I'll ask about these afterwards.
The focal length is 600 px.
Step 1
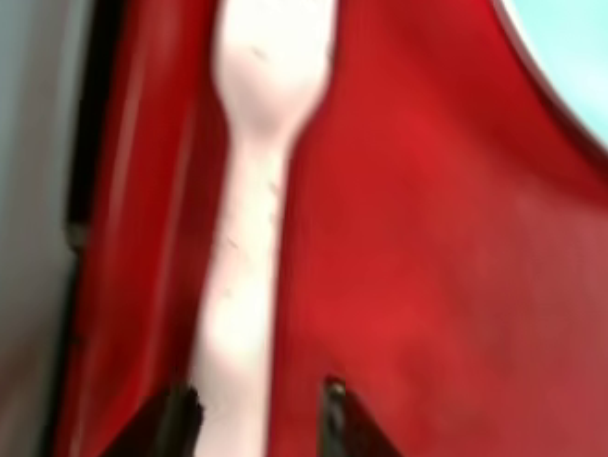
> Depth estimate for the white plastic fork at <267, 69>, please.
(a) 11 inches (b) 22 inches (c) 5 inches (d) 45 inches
c
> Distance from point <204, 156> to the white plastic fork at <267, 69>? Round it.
1 inch
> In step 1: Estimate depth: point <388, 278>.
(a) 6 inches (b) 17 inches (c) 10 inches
a
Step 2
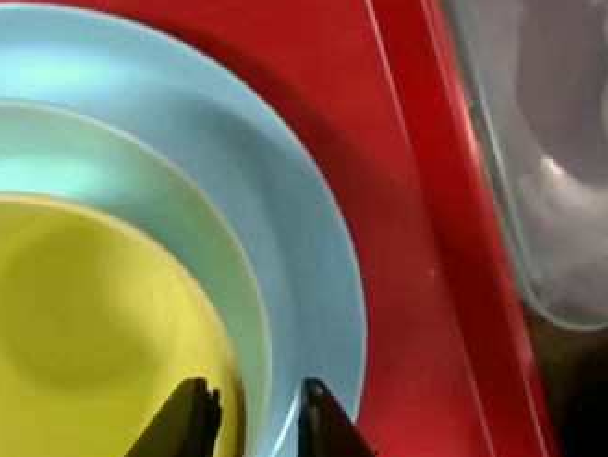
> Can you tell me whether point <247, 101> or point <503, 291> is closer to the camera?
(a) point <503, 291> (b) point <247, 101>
b
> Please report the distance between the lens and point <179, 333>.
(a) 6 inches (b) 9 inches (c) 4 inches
a
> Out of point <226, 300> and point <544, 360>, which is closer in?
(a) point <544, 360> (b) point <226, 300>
b
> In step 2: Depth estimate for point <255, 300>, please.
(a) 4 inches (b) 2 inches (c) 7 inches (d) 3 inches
c
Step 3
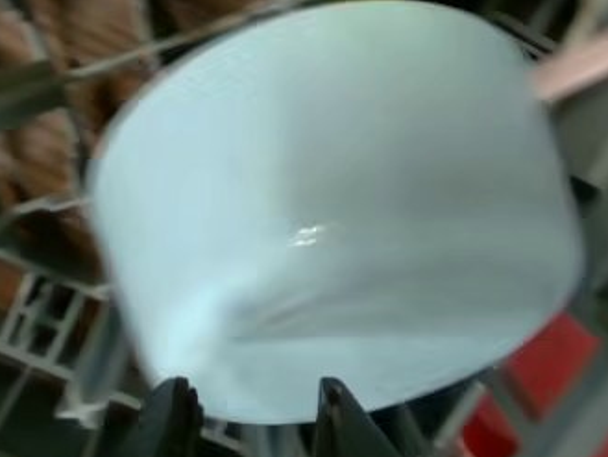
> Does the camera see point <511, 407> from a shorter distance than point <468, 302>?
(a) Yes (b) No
b
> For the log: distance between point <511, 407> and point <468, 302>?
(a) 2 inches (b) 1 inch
a
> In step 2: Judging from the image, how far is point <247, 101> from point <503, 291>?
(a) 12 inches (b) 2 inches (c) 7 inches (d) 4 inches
d
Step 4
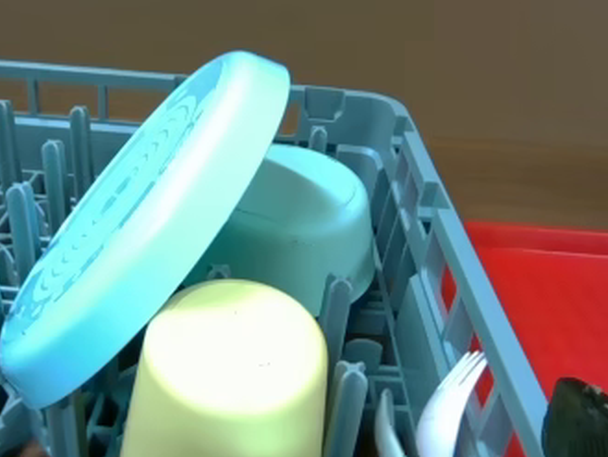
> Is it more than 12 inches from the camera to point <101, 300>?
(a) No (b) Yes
a
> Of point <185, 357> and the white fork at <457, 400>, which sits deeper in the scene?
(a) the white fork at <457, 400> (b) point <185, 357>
a
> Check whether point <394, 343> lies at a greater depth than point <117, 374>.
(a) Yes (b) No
a
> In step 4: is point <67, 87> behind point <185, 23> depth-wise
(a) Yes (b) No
b
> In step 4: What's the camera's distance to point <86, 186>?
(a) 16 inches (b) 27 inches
a
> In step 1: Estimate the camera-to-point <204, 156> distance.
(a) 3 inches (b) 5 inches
b
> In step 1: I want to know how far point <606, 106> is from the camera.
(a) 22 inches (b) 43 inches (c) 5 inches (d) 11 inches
c
